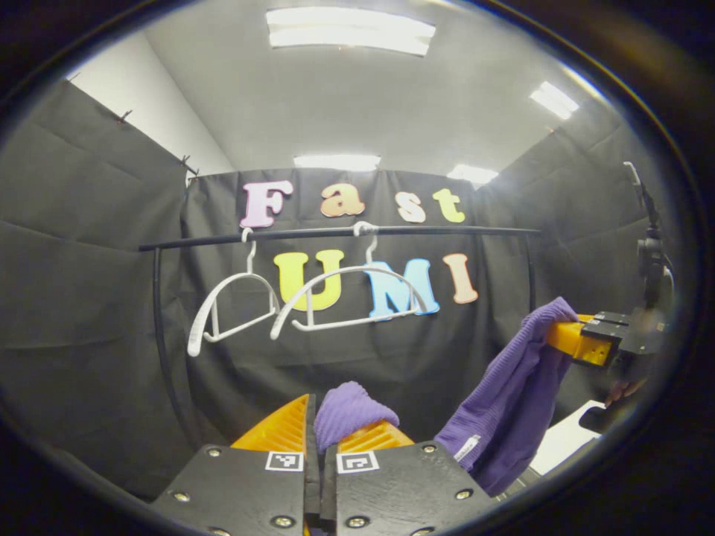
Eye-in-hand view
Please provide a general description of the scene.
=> A wide-angle view shows an area enclosed by dark fabric, with colourful letters spelling "Fast UMI" on the back curtain. Two white hangers are suspended from a black rack. In the foreground, black and orange grippers hold purple fabric.
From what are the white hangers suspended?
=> The black horizontal rail.
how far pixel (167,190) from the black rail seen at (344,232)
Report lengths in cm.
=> About 113.9 centimetres
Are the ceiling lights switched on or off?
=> Switched on.
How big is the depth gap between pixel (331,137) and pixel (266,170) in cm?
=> About 118.7 centimetres
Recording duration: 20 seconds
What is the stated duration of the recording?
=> The stated duration of the recording is 20 seconds.
